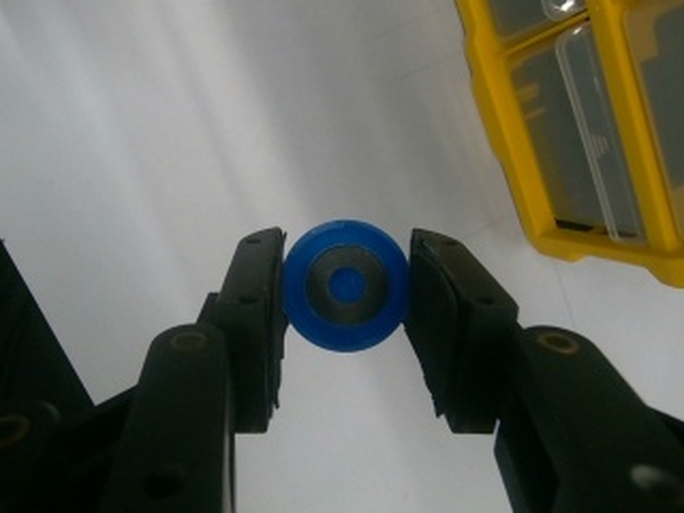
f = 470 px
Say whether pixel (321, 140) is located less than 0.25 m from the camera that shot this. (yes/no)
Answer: no
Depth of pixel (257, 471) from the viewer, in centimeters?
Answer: The depth is 34.3 cm.
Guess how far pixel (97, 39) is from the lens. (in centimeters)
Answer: About 27.4 cm.
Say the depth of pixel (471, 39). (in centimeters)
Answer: It's 30.4 cm away.
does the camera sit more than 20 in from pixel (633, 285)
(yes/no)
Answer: no
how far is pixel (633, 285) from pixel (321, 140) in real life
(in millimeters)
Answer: Approximately 268 mm.
